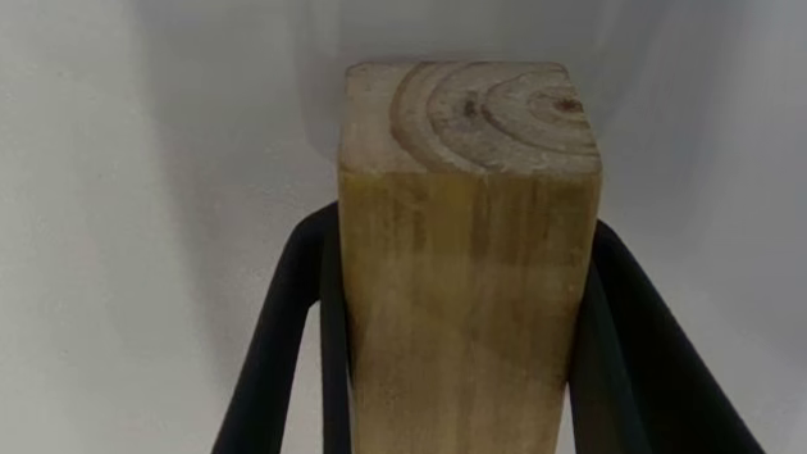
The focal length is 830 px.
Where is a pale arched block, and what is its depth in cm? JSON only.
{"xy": [469, 308], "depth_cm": 9.8}
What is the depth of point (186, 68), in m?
0.117
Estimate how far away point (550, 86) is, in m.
0.108
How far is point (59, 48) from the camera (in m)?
0.115
